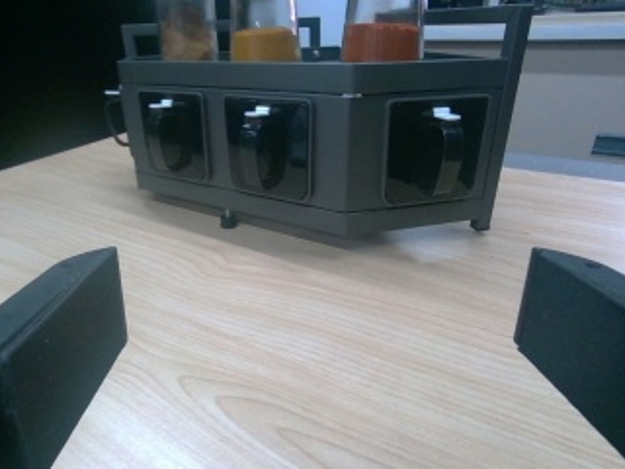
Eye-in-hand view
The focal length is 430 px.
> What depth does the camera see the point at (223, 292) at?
35.1 centimetres
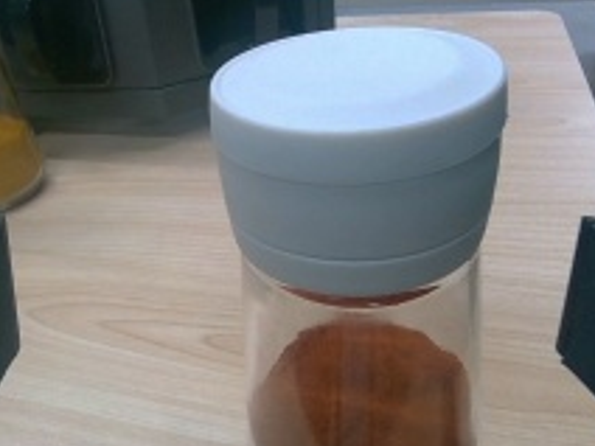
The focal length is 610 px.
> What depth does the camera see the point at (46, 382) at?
27.1 centimetres
